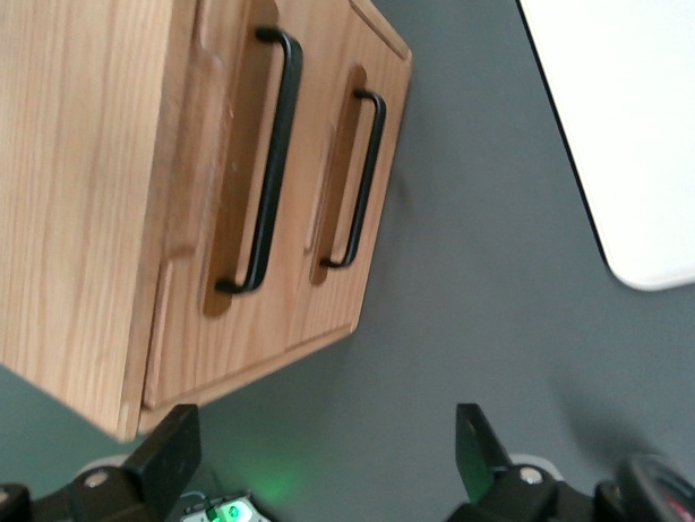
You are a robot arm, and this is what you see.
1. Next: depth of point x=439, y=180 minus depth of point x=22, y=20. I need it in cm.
23.5 cm
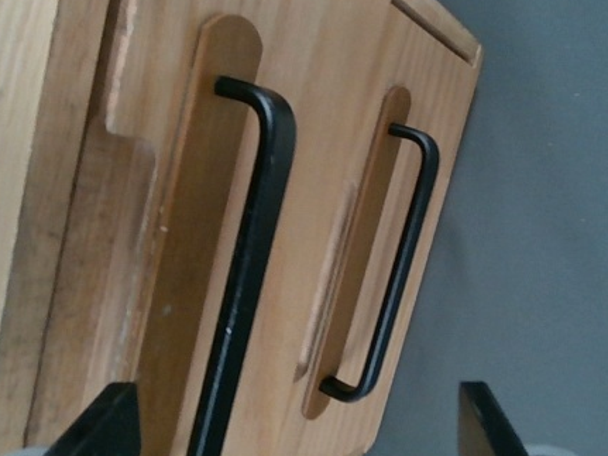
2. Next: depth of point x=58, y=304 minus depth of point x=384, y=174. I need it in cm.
-14.8 cm
